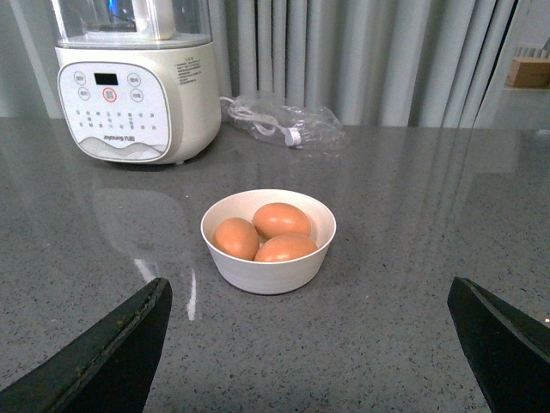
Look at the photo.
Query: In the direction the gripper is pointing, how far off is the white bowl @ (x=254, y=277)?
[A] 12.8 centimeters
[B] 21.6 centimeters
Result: A
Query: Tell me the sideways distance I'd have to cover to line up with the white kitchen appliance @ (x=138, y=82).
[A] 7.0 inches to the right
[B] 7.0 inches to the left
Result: B
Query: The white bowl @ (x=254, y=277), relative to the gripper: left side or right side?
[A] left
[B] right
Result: A
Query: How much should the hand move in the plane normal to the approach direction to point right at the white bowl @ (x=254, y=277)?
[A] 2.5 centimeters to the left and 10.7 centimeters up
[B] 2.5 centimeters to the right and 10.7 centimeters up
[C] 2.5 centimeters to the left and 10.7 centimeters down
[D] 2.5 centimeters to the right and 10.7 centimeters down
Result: C
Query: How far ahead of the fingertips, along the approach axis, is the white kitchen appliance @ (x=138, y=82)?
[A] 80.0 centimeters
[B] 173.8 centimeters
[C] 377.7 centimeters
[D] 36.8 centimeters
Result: D
